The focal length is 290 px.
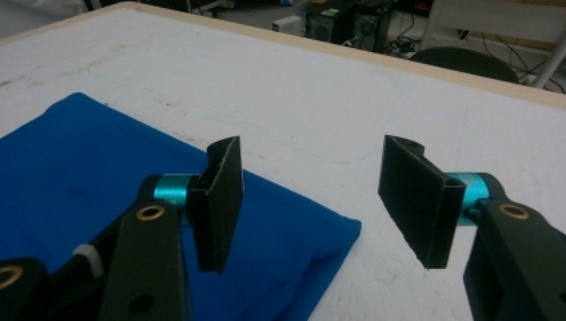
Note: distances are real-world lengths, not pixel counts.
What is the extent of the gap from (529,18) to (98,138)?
5.784 ft

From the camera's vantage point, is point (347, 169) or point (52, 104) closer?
point (347, 169)

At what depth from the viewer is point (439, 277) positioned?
186mm

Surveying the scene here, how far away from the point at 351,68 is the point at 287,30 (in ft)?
5.388

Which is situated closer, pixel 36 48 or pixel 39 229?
pixel 39 229

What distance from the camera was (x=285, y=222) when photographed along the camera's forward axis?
208mm

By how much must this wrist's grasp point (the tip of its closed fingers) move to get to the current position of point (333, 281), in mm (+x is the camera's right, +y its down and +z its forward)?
(24, 71, 73)

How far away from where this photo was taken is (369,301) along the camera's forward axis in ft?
0.579

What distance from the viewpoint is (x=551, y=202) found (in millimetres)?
226

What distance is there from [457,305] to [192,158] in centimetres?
22.5

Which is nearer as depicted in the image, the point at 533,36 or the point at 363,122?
the point at 363,122

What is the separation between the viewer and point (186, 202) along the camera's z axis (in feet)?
0.259

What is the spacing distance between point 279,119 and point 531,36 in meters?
1.646

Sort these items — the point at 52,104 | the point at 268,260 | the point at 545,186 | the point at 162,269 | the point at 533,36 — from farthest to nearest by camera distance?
1. the point at 533,36
2. the point at 52,104
3. the point at 545,186
4. the point at 268,260
5. the point at 162,269

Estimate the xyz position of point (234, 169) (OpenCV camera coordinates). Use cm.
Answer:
(-1.6, 0.3, 9.9)

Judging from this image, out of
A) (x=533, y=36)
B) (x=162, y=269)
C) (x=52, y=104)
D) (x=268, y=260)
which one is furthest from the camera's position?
(x=533, y=36)

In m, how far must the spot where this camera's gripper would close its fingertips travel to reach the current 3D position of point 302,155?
0.157

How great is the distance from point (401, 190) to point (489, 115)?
28.4cm

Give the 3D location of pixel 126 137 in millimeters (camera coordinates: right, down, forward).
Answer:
(-157, -23, 290)

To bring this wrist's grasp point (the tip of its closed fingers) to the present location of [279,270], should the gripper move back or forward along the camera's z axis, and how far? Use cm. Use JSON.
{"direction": "forward", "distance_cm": 7.2}

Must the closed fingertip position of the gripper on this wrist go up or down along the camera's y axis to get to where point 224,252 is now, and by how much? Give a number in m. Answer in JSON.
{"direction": "down", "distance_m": 0.021}

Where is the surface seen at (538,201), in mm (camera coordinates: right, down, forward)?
(202, 33, 227)

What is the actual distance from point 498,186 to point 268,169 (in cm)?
19.2

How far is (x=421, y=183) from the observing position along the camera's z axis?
3.30 inches

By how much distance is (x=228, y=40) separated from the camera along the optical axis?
1.524 feet

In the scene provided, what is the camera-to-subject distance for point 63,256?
198 mm

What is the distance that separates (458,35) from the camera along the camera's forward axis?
2048mm
